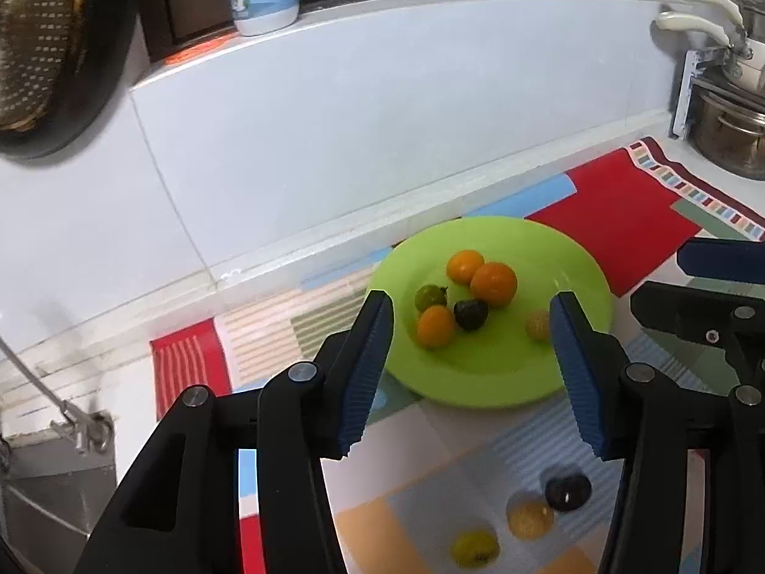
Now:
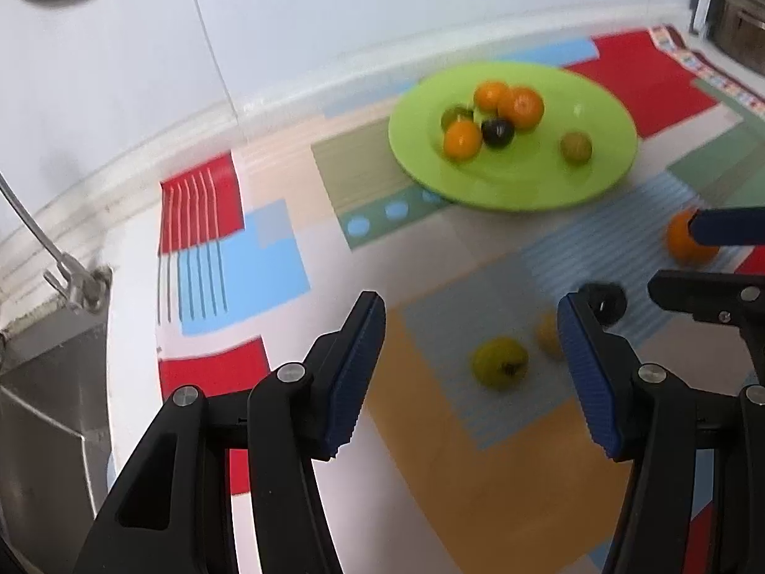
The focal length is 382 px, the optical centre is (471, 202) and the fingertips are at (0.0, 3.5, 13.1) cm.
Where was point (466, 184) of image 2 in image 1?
[440, 377]
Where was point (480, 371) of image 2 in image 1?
[457, 556]
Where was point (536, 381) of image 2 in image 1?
[508, 556]
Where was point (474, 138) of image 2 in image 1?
[447, 325]
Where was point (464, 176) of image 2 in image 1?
[439, 365]
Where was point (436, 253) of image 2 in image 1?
[415, 443]
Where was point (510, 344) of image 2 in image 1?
[482, 538]
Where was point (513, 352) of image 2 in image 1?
[485, 544]
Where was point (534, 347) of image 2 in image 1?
[505, 532]
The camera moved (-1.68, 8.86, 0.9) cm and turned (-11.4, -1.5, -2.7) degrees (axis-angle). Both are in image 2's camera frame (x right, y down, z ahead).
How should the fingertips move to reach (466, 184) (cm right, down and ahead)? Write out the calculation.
Match in image 1: (440, 377)
Lens distortion: too large to triangulate
Estimated depth: about 27.8 cm
Right of the camera = (x - centre x) * depth / focal length = (466 - 471) * 27.8 / 382 = -0.4 cm
Down from the camera = (y - centre y) * depth / focal length = (184 - 202) * 27.8 / 382 = -1.3 cm
Offset = (right, down, depth) - fingertips = (-0.4, -1.3, 27.8) - (0.0, 3.5, 13.1) = (-0.4, -4.8, 14.7) cm
Would the fingertips close on that exact spot? no
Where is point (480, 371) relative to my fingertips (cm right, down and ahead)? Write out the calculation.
Match in image 1: (457, 556)
Lens distortion: too large to triangulate
Estimated depth: about 17.7 cm
Right of the camera: about 0.4 cm
Down from the camera: about 8.4 cm
Offset = (right, down, depth) - fingertips = (0.4, 8.4, 17.7) - (0.0, 3.5, 13.1) = (0.4, 4.9, 4.6) cm
Would the fingertips close on that exact spot? no
